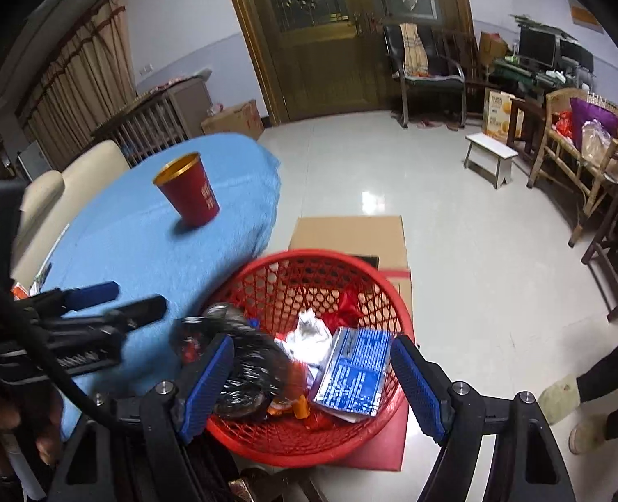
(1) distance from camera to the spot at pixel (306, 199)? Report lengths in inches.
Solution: 53.8
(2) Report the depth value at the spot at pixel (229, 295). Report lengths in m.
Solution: 0.295
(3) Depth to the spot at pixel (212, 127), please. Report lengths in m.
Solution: 1.975
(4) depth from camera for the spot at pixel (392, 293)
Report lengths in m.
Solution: 0.244
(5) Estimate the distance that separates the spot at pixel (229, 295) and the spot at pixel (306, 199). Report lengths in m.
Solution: 1.124
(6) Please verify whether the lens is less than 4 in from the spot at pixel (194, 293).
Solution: no
